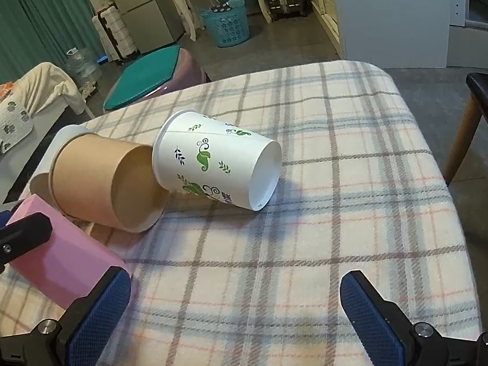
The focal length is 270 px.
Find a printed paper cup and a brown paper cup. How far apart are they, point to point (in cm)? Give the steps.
Printed paper cup: pixel (203, 155), depth ≈ 18.4 cm
Brown paper cup: pixel (102, 181), depth ≈ 18.1 cm
Offset in the image plane ≈ 7.6 cm
Depth offset = 18.4 − 18.1 = 0.3 cm
Straight-line distance = √(offset in the image plane² + depth offset²) = √(7.6² + 0.3²) = 7.6 cm
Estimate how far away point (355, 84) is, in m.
0.275
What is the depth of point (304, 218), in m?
0.194
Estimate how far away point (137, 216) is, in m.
0.214
